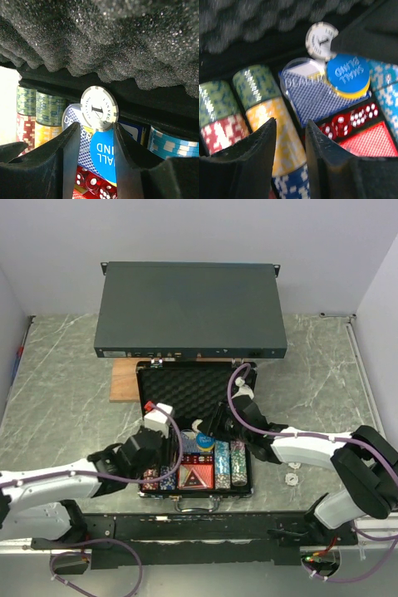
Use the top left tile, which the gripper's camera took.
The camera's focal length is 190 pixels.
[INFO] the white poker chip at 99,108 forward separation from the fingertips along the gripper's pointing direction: 16 mm.
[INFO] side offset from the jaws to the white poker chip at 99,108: Right by 2 mm.
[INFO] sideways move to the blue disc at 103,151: Right by 6 mm.
